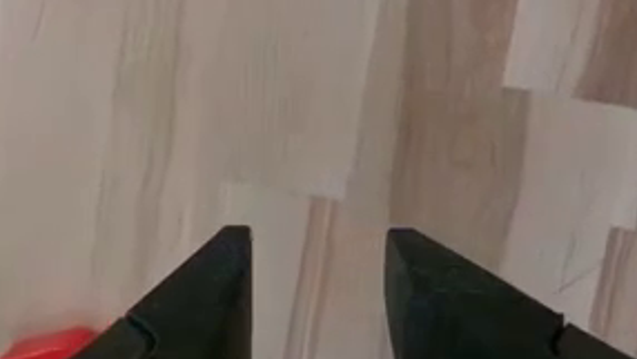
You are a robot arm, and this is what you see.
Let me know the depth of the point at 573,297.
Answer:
0.257 metres
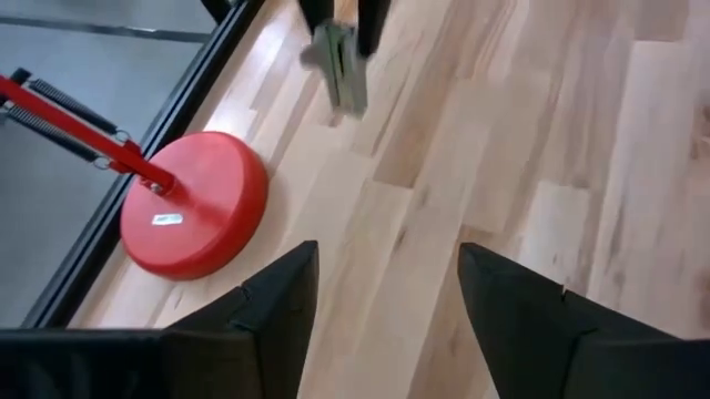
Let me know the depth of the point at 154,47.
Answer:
2.097 metres
